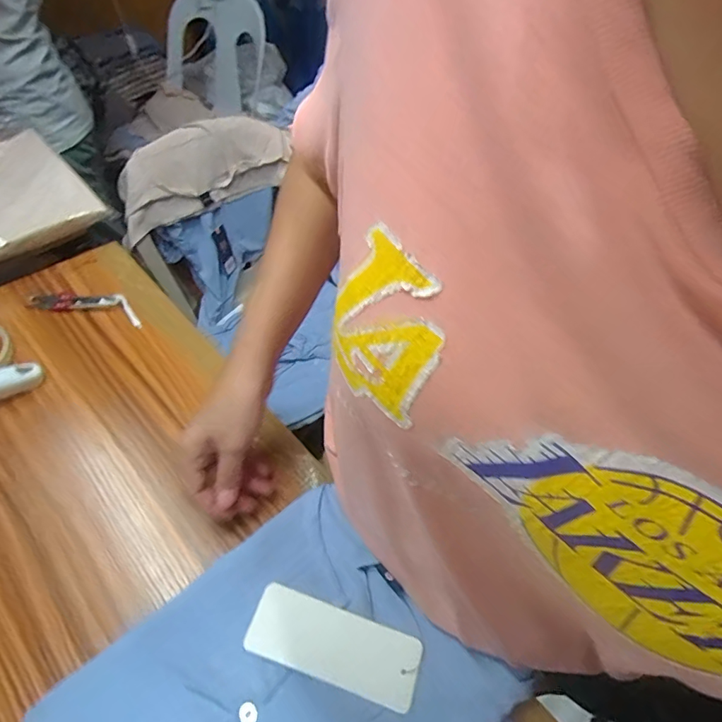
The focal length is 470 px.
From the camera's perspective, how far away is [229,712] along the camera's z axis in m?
0.304

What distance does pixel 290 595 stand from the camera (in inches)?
13.83

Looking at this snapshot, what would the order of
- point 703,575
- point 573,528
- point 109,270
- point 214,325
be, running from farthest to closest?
point 214,325 → point 109,270 → point 573,528 → point 703,575

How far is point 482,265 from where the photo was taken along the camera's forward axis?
0.502 feet

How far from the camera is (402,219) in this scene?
0.171 metres

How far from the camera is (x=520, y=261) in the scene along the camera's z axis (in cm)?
14.5

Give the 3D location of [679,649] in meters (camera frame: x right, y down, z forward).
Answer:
(0.095, 0.086, 0.142)

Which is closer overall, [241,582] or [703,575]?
[703,575]

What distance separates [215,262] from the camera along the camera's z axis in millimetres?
1111

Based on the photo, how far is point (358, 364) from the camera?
0.642 ft

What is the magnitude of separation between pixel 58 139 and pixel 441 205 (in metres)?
1.131

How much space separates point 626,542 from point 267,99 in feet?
6.514

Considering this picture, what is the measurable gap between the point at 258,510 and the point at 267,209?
0.908 m

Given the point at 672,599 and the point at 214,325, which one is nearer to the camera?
the point at 672,599

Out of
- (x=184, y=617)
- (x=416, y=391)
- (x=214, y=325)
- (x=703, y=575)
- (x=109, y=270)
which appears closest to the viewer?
(x=703, y=575)

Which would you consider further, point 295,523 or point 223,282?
point 223,282

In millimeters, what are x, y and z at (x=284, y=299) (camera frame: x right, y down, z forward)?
(-62, -50, 384)

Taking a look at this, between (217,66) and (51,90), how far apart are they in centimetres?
100.2

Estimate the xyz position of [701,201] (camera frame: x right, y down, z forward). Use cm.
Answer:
(8.5, -4.0, 11.8)

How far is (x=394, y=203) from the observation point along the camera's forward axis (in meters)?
0.175

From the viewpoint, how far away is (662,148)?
0.120 metres

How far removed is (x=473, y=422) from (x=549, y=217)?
7.1cm

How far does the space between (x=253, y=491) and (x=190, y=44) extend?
186.0 centimetres
